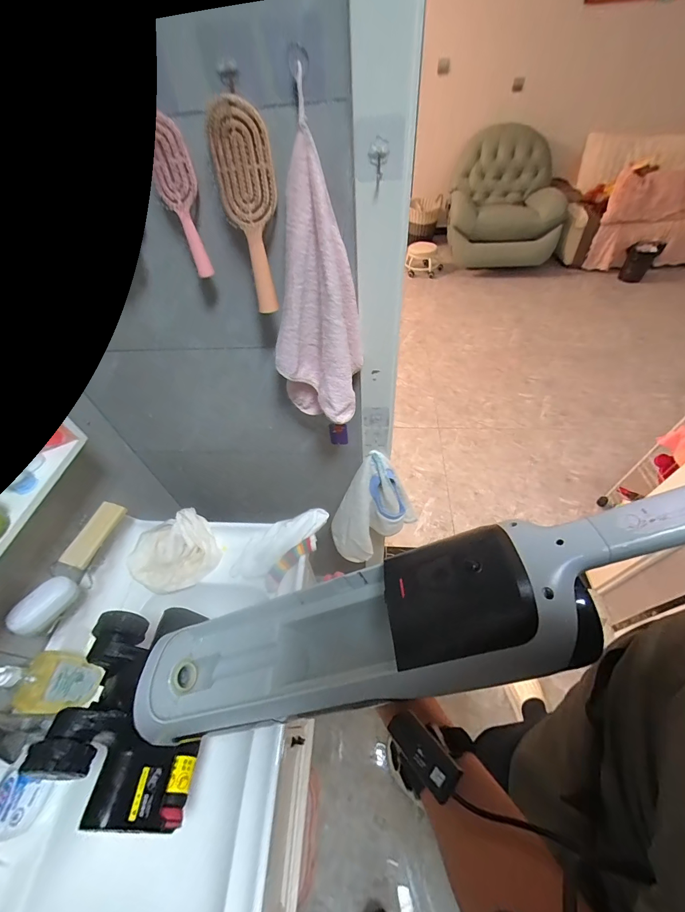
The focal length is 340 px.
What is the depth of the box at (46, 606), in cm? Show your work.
Edge pixels: (13, 634), (72, 579)
Physical span ≈ 14.2 cm
Apparent span = √((72 − 13)² + (634 − 579)²) = 81 px
Distance from the camera = focal length × physical span ÷ apparent span = 340 × 14.2 ÷ 81 = 59.6 cm
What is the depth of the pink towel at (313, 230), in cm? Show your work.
Edge pixels: (299, 59), (297, 410)
Physical span ≈ 51.4 cm
Apparent span = √((299 − 297)² + (410 − 59)²) = 351 px
Distance from the camera = focal length × physical span ÷ apparent span = 340 × 51.4 ÷ 351 = 49.8 cm
